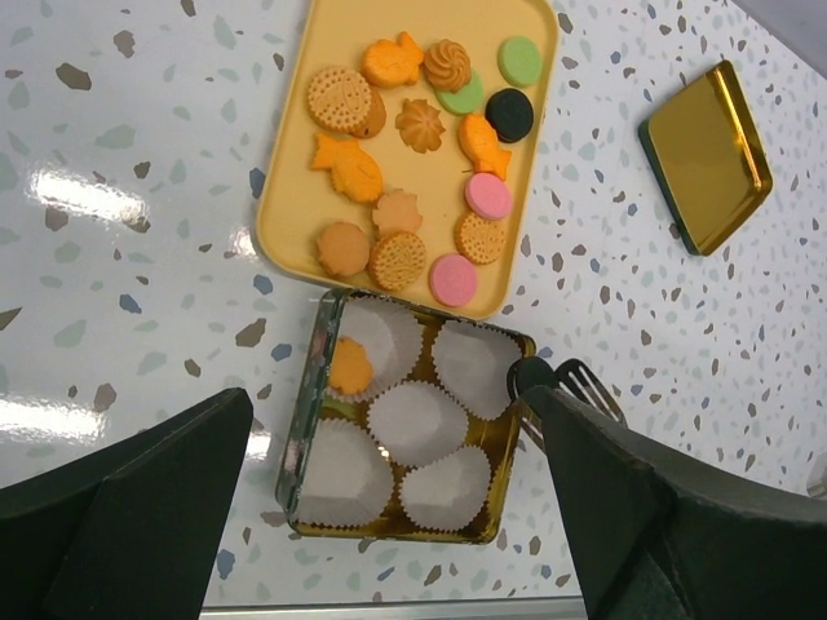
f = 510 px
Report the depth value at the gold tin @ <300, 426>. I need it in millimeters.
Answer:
348 millimeters
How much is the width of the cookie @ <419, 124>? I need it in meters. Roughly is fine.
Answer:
0.04 meters
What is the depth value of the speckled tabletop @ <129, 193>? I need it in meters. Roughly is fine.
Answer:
0.33 meters
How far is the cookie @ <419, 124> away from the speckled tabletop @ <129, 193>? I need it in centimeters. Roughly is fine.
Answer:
22 centimeters
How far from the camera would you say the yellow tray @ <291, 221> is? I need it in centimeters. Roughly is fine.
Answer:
37 centimeters
